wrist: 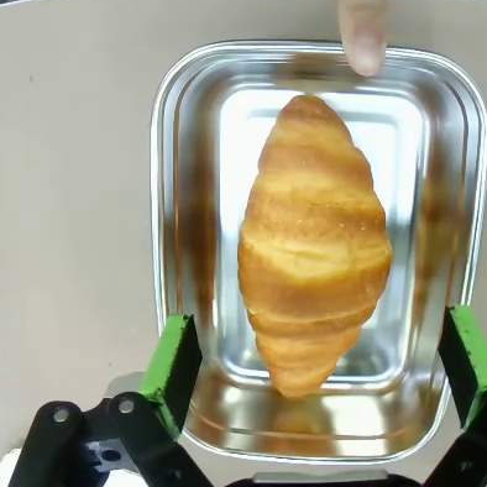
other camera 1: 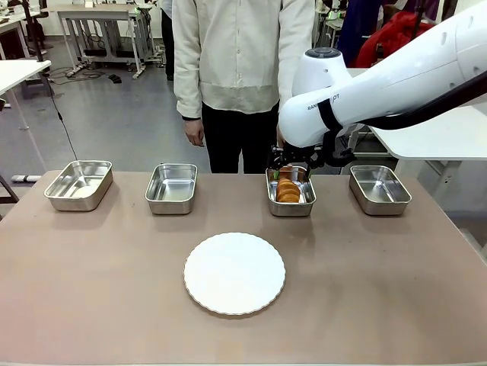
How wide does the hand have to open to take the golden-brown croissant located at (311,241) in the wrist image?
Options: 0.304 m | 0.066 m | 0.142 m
0.066 m

